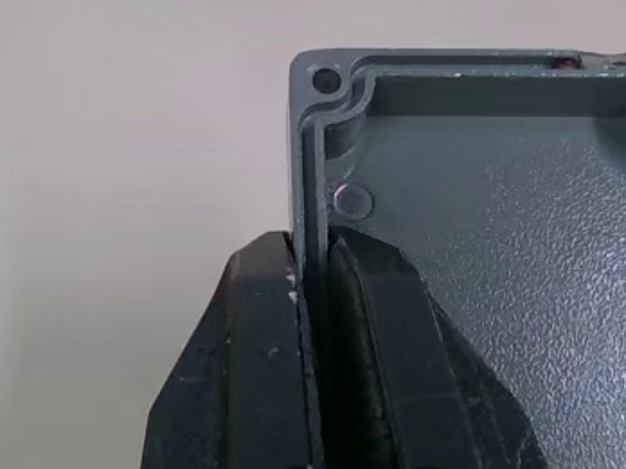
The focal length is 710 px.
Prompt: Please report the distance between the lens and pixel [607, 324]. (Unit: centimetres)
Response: It's roughly 10.3 centimetres from the lens.

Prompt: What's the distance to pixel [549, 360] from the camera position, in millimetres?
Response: The depth is 101 millimetres.

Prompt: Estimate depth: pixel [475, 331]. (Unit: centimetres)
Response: Close to 10.1 centimetres.

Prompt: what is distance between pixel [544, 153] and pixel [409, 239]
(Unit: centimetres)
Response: Around 2.5 centimetres.

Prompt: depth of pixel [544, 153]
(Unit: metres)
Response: 0.109 metres.

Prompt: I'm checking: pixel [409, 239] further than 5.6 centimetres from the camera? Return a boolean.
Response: True

